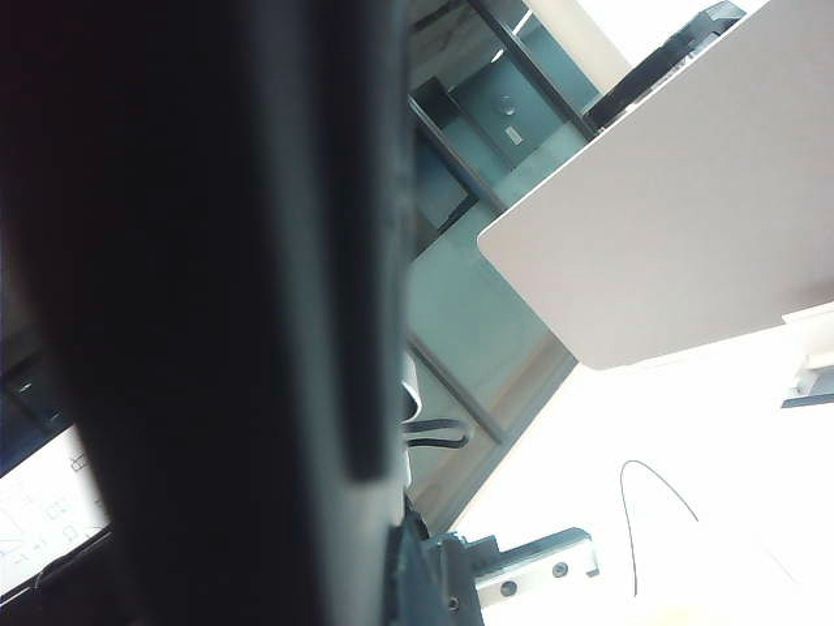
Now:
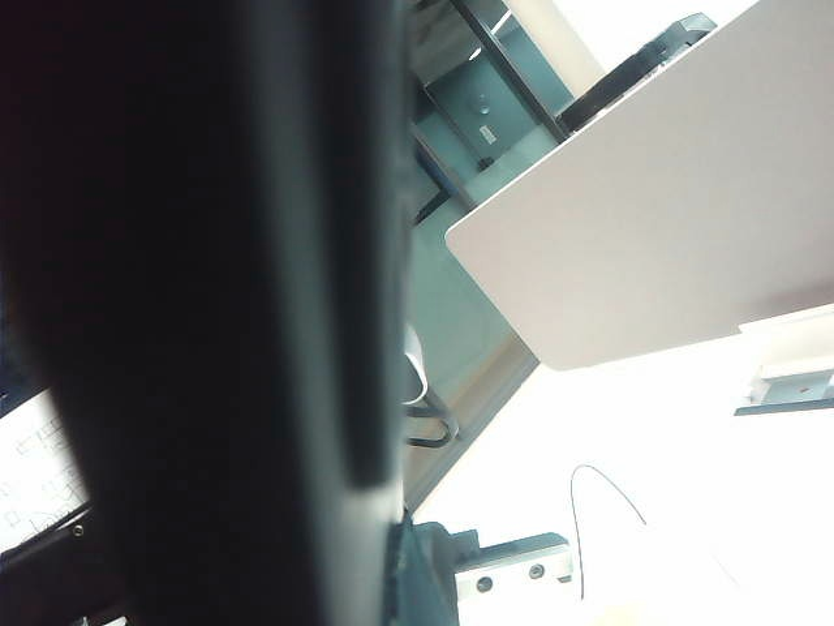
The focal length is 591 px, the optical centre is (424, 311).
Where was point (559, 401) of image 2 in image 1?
[602, 400]
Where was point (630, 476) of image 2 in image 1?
[679, 473]
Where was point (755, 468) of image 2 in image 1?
[807, 461]
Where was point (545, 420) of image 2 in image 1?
[588, 420]
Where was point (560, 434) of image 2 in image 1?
[605, 434]
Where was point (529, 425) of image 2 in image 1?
[573, 425]
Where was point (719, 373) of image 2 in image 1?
[766, 366]
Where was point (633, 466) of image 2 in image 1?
[682, 462]
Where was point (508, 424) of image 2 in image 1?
[551, 425]
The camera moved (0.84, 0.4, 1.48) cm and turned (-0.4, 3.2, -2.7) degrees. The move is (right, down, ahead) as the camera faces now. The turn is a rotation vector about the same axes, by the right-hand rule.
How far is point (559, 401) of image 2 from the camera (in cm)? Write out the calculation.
Match in image 1: (602, 400)
Lens distortion: small
Without the rotation = (602, 400) rotated by (0.4, -3.2, 2.7) degrees = (562, 402)
Parallax in x = 562 - 559 = 3 px, too small to triangulate
Depth: about 90.3 cm
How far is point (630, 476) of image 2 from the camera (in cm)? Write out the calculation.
Match in image 1: (679, 473)
Lens distortion: small
Without the rotation = (679, 473) rotated by (0.4, -3.2, 2.7) degrees = (633, 476)
Parallax in x = 633 - 630 = 3 px, too small to triangulate
Depth: about 63.8 cm
